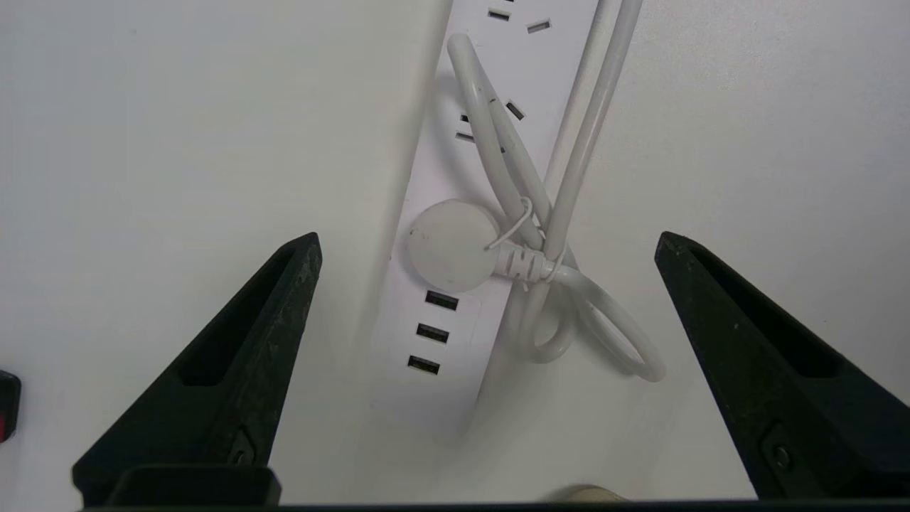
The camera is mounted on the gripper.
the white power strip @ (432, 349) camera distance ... 18.4 cm
